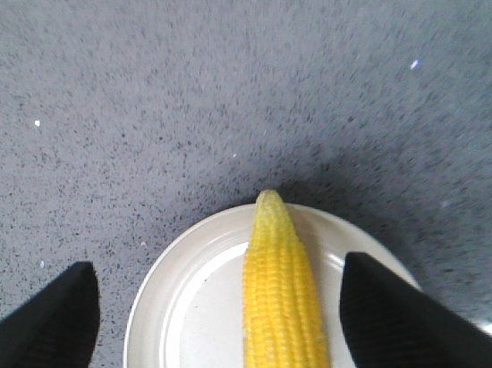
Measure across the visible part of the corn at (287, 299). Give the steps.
Physical size ≈ 4.2 cm
Edges: (243, 301), (316, 298)
Size in pixels = √((316 − 243)² + (301 − 298)²) = 73 px
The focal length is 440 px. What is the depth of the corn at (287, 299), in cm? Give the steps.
Distance from the camera = focal length × physical size / size in pixels = 440 × 4.2 / 73 = 25.3 cm
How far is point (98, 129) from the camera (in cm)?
37.0
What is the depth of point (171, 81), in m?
0.357
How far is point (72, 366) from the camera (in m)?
0.100
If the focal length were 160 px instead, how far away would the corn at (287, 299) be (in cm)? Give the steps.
Distance from the camera = focal length × physical size / size in pixels = 160 × 4.2 / 73 = 9.2 cm
